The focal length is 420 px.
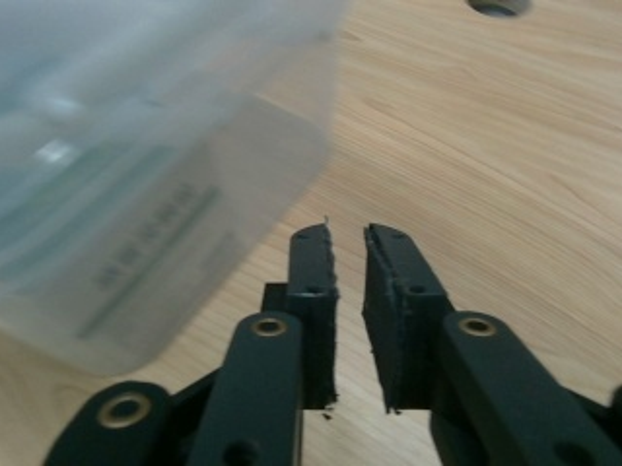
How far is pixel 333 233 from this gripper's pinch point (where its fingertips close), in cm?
10.0

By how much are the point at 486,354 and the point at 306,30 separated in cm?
13.1

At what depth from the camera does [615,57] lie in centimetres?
28.4

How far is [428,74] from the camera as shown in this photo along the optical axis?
0.277 metres

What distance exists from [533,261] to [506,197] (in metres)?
0.039

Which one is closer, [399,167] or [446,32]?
[399,167]

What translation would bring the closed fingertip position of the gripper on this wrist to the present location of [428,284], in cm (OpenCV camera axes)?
(1.3, 0.3, -3.4)

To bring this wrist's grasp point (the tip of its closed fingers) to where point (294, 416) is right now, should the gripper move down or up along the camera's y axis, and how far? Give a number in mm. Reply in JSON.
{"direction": "down", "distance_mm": 16}

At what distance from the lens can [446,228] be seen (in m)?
0.213

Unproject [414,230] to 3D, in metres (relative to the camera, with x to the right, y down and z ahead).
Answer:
(0.052, -0.001, 0.212)

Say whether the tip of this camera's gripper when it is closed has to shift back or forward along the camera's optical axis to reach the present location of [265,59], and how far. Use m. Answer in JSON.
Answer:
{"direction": "forward", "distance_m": 0.027}

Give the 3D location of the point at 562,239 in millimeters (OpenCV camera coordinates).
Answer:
(124, 3, 208)

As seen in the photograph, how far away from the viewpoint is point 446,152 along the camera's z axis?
0.787 feet

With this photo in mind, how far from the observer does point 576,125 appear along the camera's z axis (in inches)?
9.84

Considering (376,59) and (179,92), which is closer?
(179,92)

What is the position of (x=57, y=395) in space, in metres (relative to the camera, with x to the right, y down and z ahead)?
(-0.104, 0.067, 0.172)

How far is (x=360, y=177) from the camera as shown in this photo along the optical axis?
23.1 cm

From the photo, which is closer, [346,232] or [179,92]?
[179,92]

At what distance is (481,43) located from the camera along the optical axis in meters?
0.295

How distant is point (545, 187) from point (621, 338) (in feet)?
0.273

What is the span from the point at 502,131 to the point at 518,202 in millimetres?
53

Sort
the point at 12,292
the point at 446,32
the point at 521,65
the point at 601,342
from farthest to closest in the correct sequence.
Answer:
the point at 446,32
the point at 521,65
the point at 601,342
the point at 12,292

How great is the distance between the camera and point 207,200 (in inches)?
6.09

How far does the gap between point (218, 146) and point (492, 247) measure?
140mm

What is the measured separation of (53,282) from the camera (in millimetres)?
115

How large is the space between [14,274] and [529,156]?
244mm

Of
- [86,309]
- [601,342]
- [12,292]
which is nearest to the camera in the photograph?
[12,292]
